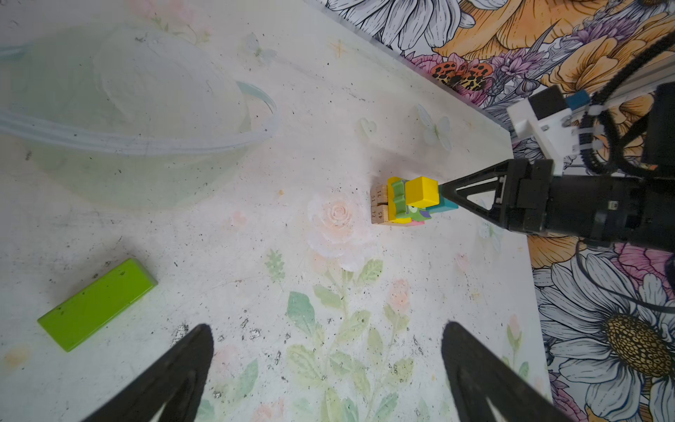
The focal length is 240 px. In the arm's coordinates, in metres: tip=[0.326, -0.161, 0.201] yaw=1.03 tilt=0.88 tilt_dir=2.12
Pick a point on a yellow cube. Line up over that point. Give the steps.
Yellow cube: pixel (423, 197)
Where the gripper would land: (239, 301)
Gap right in the picture ≈ 0.190 m
Gap up in the picture ≈ 0.112 m
Picture right, in the arm's axes = (cos(yaw), sin(yaw)) = (cos(1.03), sin(1.03)) = (0.515, 0.857)
Picture up, in the arm's axes = (-sin(yaw), cos(yaw)) = (-0.857, 0.515)
Move = gap right × picture right + gap up × picture up = 0.190 × (0.515, 0.857) + 0.112 × (-0.857, 0.515) = (0.002, 0.221) m
Target = tip + move = (0.326, -0.161) + (0.002, 0.221) = (0.328, 0.060) m
Length of the move = √(0.002² + 0.221²) = 0.221 m
Lined up to begin with (within 0.02 m)? 0.221 ≥ 0.02, so no
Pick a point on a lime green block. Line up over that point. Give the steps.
Lime green block: pixel (85, 312)
Where the gripper would land: (239, 301)
Gap right in the picture ≈ -0.113 m
Gap up in the picture ≈ 0.000 m
Picture right, in the arm's axes = (cos(yaw), sin(yaw)) = (cos(1.03), sin(1.03)) = (0.515, 0.857)
Picture up, in the arm's axes = (-sin(yaw), cos(yaw)) = (-0.857, 0.515)
Move = gap right × picture right + gap up × picture up = -0.113 × (0.515, 0.857) + 0.000 × (-0.857, 0.515) = (-0.058, -0.097) m
Target = tip + move = (0.326, -0.161) + (-0.058, -0.097) = (0.268, -0.258) m
Length of the move = √((-0.058)² + (-0.097)²) = 0.113 m
Lined up to begin with (within 0.02 m)? 0.113 ≥ 0.02, so no
